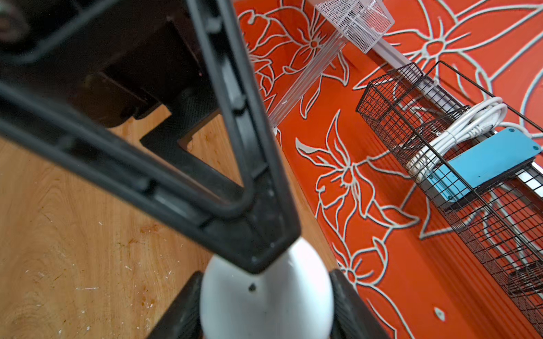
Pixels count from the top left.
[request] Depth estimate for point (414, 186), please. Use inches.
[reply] 20.3 in.
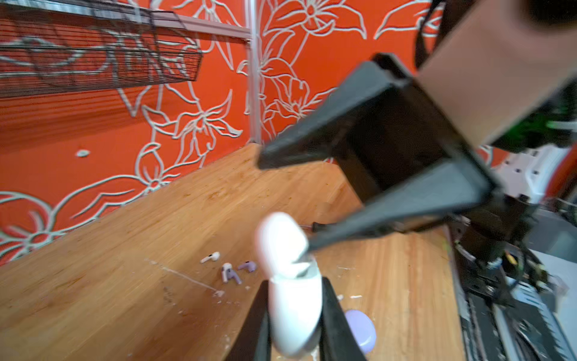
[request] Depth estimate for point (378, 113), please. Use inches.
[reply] 4.8 in.
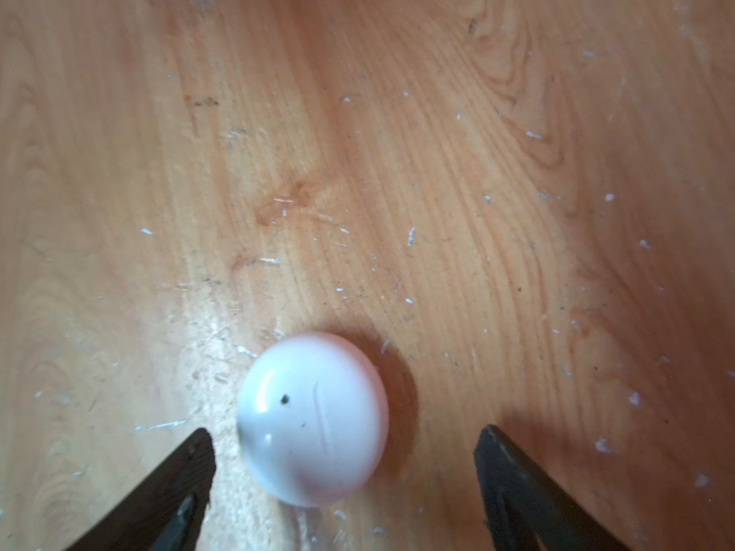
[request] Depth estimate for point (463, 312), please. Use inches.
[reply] 4.5 in.
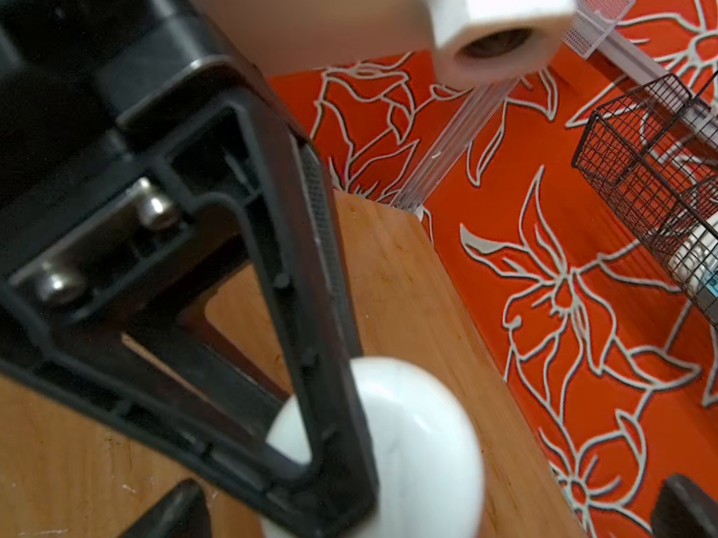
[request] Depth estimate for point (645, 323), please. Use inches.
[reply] 20.7 in.
